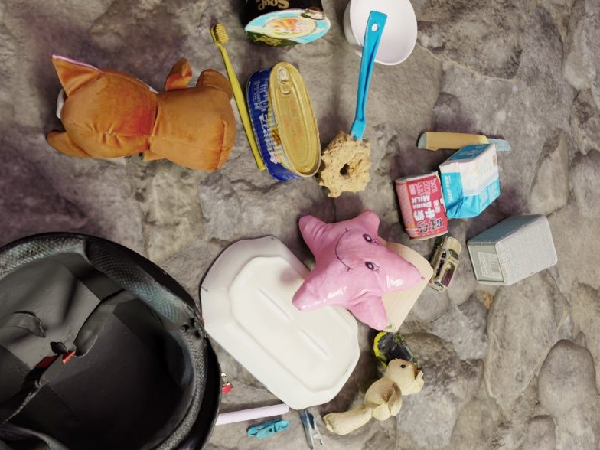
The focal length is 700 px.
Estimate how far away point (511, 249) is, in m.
1.112
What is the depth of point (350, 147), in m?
0.936
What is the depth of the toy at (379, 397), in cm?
99.0
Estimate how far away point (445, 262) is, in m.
1.087
